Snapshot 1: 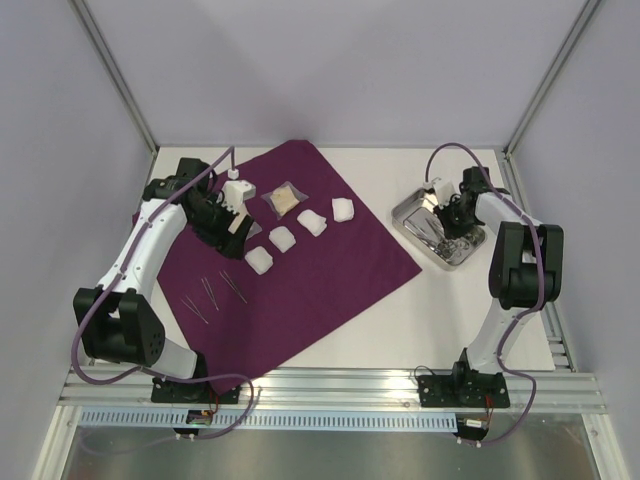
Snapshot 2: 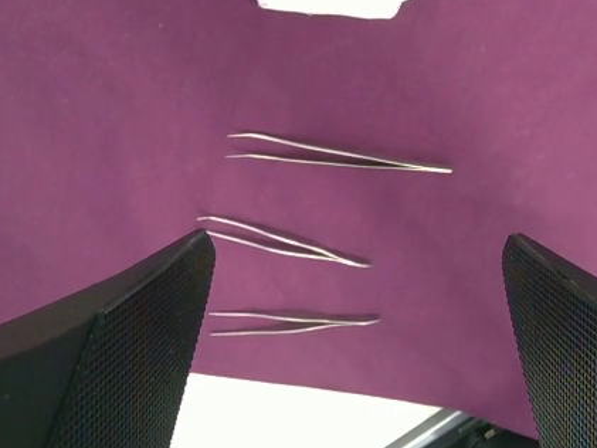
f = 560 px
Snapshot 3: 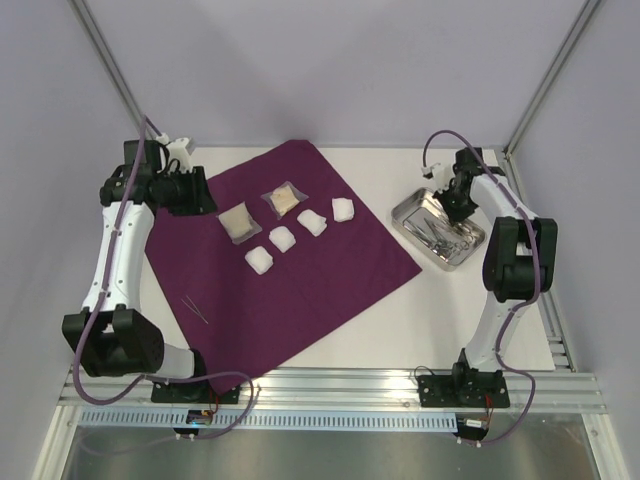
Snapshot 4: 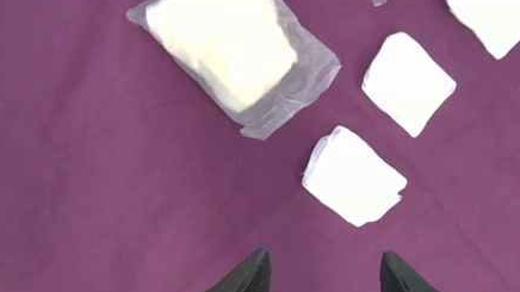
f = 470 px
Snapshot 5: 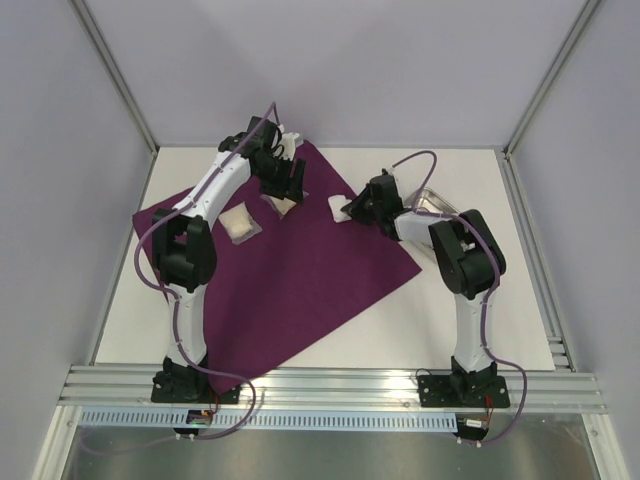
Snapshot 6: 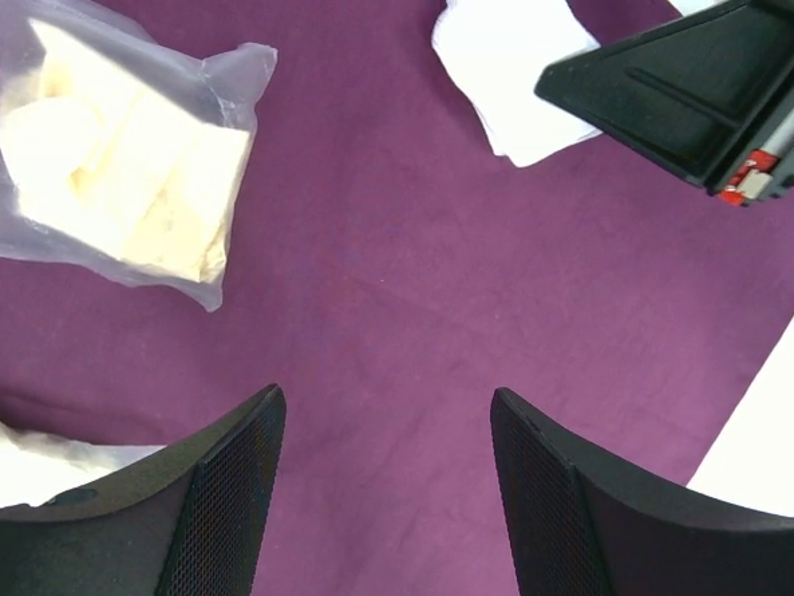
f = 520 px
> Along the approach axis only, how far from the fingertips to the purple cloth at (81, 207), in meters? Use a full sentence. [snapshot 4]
The gripper's remaining advance to be level with the purple cloth at (81, 207) is 0.124 meters.
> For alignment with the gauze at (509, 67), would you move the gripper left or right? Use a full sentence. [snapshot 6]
The side of the gripper that the gauze at (509, 67) is on is the right.
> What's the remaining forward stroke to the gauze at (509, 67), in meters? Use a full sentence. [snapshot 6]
Counting only the direction the gripper points, the gauze at (509, 67) is ahead of the jaw tips by 0.155 meters.
